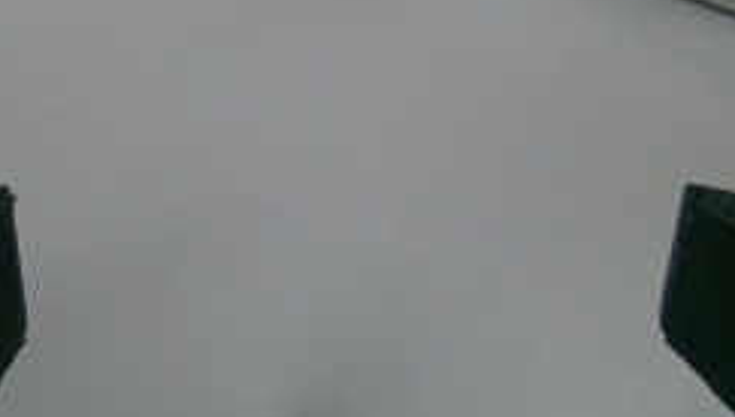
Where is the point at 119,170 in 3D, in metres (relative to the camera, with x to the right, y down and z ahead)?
(-0.086, -0.013, 0.219)

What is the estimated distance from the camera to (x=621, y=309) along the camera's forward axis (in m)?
0.209

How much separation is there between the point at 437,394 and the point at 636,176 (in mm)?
129

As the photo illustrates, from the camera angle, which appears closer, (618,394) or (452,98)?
(618,394)

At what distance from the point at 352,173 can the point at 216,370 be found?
0.092 metres

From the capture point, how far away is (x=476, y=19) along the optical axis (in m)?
0.334

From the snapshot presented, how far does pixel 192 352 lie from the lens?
17.3 cm

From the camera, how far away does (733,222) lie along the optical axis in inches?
3.36

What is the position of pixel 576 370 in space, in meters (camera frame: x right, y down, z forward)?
(0.055, 0.043, 0.190)

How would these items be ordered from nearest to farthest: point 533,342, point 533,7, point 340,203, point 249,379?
point 249,379
point 533,342
point 340,203
point 533,7

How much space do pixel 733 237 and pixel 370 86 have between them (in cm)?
20.6

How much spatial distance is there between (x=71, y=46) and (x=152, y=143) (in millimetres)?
79

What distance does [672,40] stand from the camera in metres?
0.343

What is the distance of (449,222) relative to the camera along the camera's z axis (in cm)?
22.5

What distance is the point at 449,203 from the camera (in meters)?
0.232

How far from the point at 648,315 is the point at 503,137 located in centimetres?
8.7

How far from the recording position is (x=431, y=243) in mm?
217

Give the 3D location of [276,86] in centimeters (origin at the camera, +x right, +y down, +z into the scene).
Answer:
(-3.8, -5.1, 26.9)

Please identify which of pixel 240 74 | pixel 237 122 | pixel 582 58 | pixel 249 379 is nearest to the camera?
pixel 249 379

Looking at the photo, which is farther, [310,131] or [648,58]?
[648,58]

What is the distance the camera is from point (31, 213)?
0.199 m

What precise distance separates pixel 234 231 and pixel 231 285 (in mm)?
22
